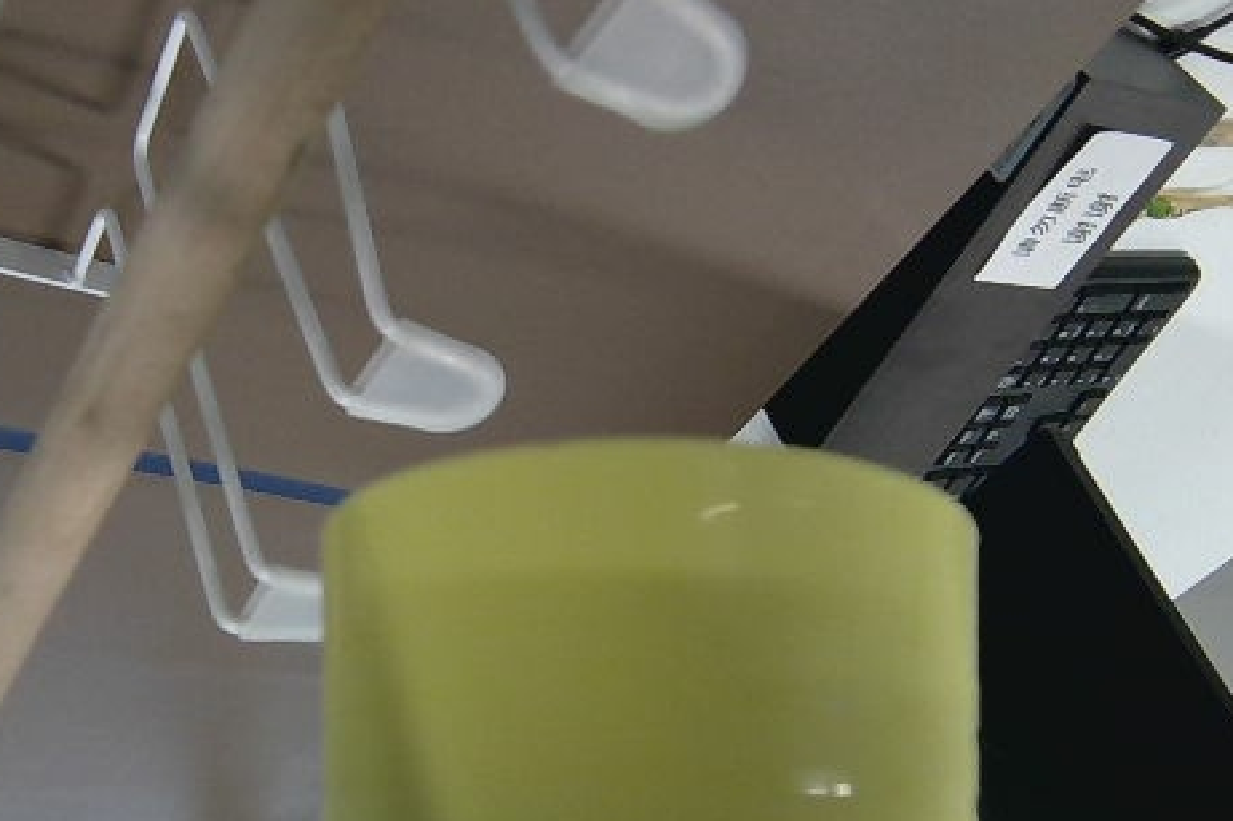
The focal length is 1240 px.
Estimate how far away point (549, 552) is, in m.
0.105
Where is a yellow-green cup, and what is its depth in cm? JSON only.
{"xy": [651, 683], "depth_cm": 10.2}
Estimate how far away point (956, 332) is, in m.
0.562
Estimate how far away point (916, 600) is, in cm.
11.0
